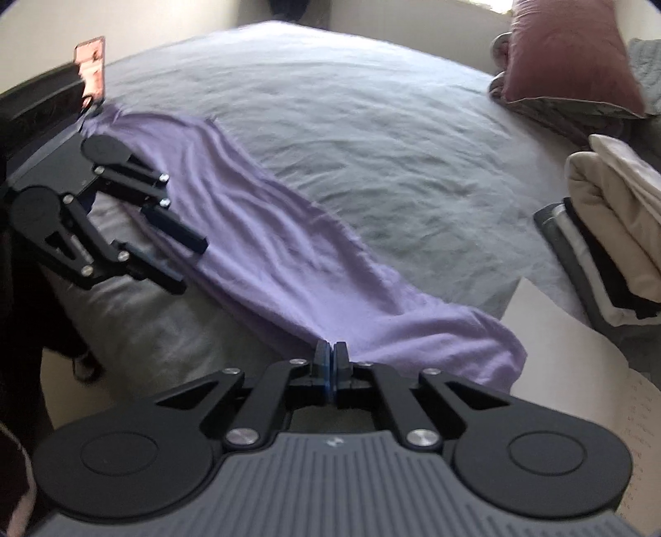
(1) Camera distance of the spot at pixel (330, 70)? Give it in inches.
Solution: 27.3 inches.
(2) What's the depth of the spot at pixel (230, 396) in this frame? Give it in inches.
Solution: 3.1 inches.
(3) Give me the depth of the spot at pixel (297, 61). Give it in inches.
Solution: 29.4 inches.
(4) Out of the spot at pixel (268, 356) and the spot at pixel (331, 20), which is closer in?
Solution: The spot at pixel (268, 356).
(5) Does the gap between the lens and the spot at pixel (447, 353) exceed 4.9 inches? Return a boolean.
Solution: True
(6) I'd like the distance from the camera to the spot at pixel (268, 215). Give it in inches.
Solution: 10.7 inches.
